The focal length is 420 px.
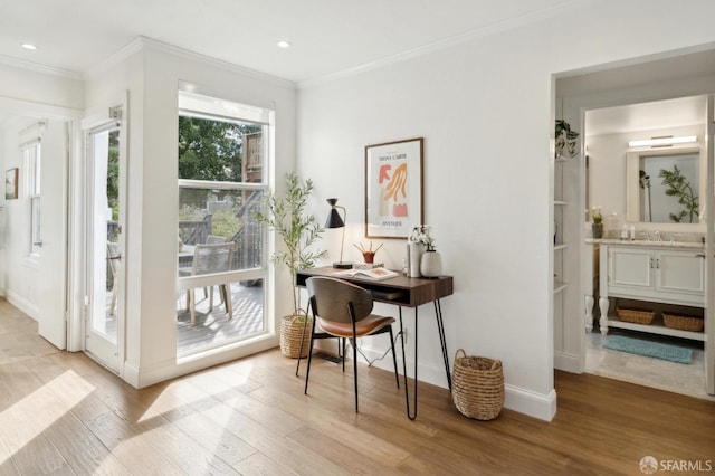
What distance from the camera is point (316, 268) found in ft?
11.5

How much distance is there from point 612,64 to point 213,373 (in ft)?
11.2

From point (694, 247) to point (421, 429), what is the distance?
3.38 m

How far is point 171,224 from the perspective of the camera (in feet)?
10.5

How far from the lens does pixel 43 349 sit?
3865 mm

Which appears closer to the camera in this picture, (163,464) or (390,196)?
(163,464)

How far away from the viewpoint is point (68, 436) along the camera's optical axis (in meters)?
2.39

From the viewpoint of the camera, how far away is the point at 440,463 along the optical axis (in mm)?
2145

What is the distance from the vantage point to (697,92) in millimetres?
3031

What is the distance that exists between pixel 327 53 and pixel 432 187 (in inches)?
51.3

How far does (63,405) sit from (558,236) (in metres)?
3.80

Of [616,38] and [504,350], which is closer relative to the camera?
[616,38]

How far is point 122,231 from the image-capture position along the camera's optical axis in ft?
10.5

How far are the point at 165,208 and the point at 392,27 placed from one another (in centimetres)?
206

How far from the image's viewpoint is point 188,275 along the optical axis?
3395 millimetres

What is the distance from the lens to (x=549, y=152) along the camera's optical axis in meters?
2.57

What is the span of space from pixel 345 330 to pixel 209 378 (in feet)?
4.06

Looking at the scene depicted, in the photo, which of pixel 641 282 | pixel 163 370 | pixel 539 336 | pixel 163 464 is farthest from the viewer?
pixel 641 282

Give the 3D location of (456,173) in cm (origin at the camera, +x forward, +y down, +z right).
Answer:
(299, -45, 70)

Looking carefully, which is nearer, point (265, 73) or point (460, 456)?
point (460, 456)

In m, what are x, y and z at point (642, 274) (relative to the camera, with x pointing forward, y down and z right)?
(4.30, 0.37, 2.90)

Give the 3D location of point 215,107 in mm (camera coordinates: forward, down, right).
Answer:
(3525, -1083, -1185)

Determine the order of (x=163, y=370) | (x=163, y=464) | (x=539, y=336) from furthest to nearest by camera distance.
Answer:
(x=163, y=370) > (x=539, y=336) > (x=163, y=464)
